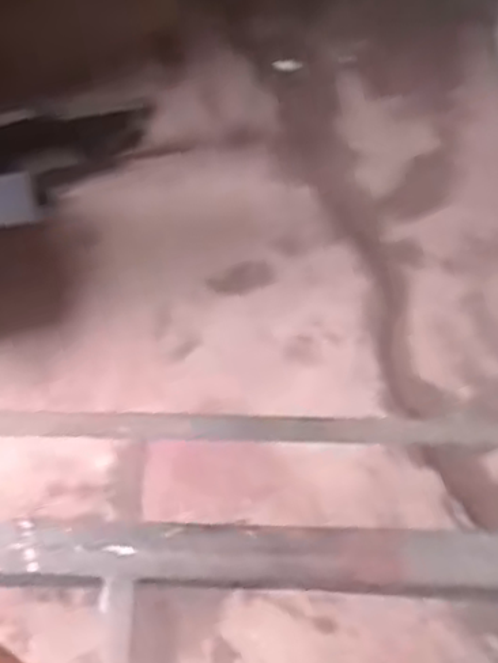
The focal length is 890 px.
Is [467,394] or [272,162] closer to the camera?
[467,394]

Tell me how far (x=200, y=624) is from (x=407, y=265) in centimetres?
66.1

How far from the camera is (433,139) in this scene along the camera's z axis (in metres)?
1.544

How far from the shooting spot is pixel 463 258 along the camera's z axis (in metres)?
1.468

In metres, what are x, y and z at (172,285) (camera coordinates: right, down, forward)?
(-0.122, -0.068, 1.434)

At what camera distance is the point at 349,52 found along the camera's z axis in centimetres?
158.0

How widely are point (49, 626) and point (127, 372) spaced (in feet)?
1.322

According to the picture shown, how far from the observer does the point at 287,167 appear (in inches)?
59.92

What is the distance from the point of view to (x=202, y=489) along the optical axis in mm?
1324

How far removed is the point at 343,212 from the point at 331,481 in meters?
0.451

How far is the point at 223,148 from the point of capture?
1.532m

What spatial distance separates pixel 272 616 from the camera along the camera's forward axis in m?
1.239

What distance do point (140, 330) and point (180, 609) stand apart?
0.430 m

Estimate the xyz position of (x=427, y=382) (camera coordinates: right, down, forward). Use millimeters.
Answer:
(277, 82, 1380)

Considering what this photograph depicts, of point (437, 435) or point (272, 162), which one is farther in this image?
point (272, 162)

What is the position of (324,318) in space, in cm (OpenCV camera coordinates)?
(12.0, -1.6, 143.5)

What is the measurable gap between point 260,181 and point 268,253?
0.398ft

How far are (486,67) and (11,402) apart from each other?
964 mm

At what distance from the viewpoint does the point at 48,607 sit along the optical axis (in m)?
1.209

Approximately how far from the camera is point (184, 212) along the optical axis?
149.4 cm
